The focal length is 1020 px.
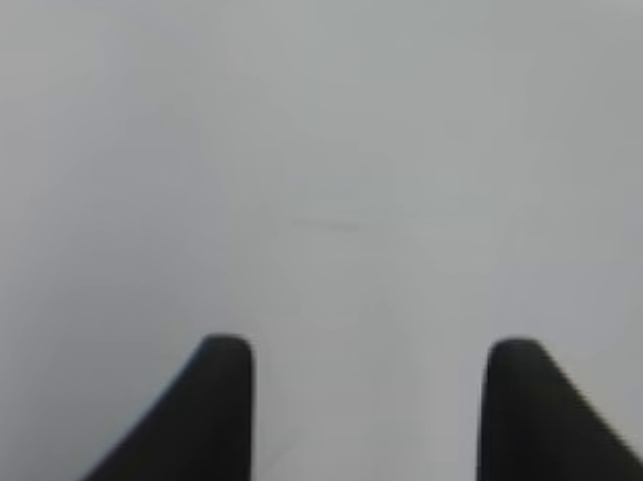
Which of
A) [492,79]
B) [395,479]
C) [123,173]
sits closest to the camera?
[395,479]

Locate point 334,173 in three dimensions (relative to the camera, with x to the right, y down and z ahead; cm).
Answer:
(0.6, -2.8, 42.4)

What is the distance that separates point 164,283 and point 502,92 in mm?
175

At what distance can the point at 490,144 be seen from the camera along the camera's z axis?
43.8 cm

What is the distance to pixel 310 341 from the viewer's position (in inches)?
15.08

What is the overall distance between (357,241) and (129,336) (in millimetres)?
94

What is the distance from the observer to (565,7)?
0.489 metres

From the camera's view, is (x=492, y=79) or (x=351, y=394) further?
(x=492, y=79)

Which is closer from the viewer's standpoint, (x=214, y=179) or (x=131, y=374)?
(x=131, y=374)

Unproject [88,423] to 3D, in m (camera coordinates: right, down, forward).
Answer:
(-0.079, 0.061, 0.361)

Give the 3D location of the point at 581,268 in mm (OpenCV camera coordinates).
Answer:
(104, 11, 408)

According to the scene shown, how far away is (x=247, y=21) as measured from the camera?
466 millimetres

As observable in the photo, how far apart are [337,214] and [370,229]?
15 mm

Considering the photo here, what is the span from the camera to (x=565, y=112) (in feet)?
1.480

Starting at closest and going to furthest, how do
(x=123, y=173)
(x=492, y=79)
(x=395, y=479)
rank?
(x=395, y=479) → (x=123, y=173) → (x=492, y=79)

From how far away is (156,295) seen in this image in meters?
0.389

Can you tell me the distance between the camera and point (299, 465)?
1.176 ft

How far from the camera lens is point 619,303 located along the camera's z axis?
15.77 inches

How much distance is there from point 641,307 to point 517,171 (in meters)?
0.076

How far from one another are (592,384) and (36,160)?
233mm

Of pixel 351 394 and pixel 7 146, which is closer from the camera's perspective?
pixel 351 394

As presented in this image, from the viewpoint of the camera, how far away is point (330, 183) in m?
0.421

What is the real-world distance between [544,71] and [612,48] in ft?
0.130
